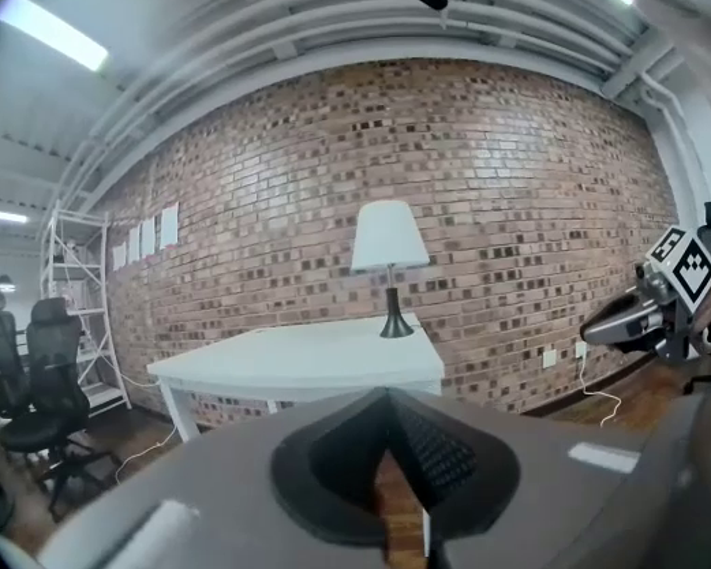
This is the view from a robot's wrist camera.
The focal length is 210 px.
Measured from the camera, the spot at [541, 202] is 79.7 centimeters away.
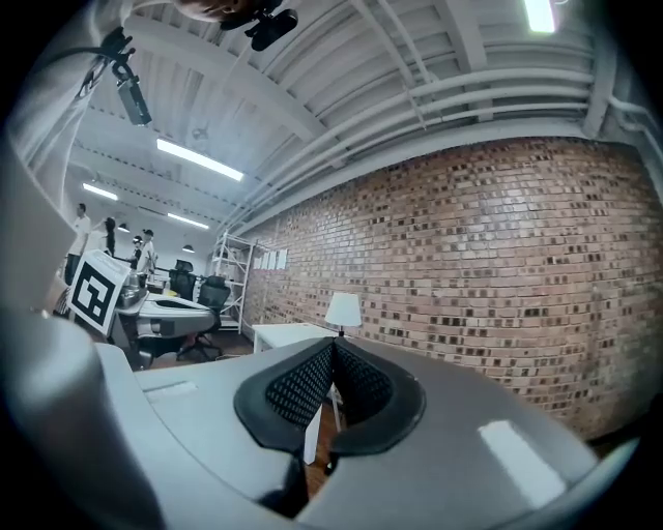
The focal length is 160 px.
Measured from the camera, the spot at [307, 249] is 186.0 centimeters away.
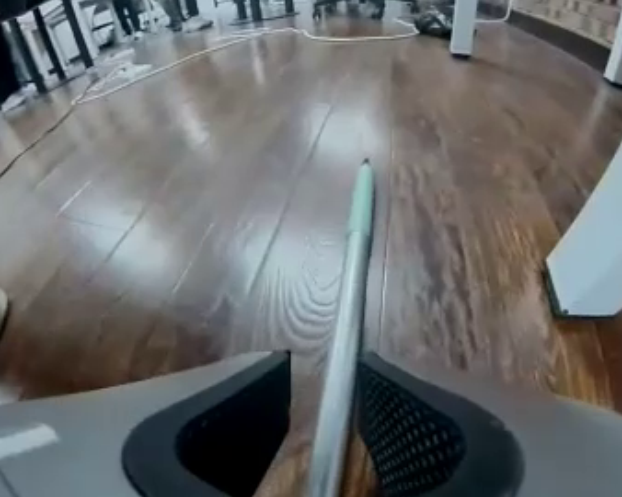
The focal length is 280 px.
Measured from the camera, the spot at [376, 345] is 17.9 centimeters away.
